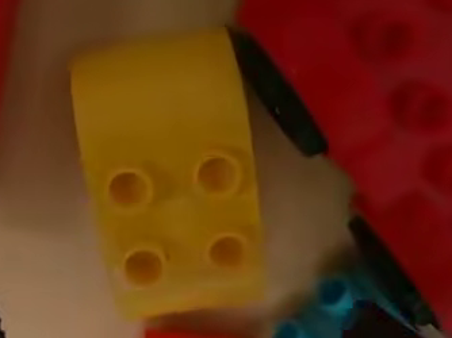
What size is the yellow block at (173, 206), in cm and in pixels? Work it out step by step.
True span ≈ 5.7 cm
Endpoints: (151, 40), (187, 309)
Span in pixels = √((187 - 151)² + (309 - 40)²) = 271 px
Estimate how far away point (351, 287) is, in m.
0.124
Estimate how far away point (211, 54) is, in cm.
10.4
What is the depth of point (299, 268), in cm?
13.4
